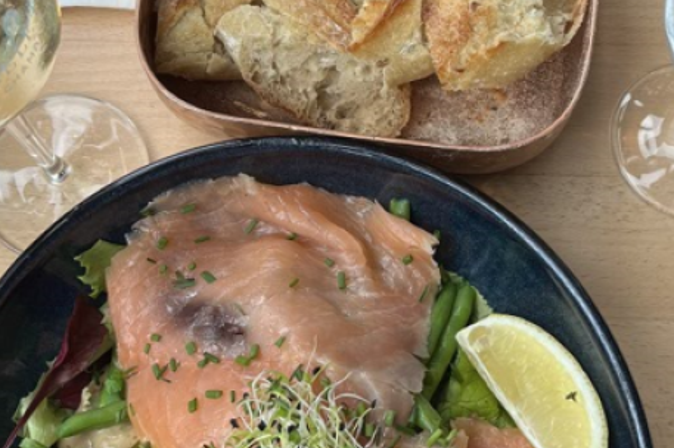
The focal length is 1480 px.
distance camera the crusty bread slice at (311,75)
Roughly 59.3 centimetres from the viewpoint.
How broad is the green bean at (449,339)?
roughly 0.7 centimetres
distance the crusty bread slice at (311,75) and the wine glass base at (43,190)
Straight line: 12.7 centimetres.
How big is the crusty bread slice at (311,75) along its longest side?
It comes to about 8.5 centimetres.
